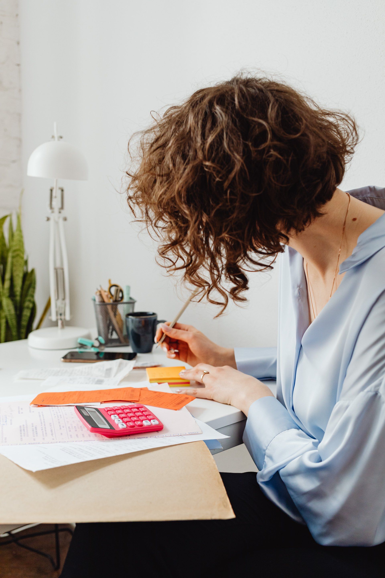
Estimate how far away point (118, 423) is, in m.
0.683
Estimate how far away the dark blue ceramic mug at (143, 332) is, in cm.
121.7
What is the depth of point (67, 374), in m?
1.032
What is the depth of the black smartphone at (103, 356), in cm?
116.2
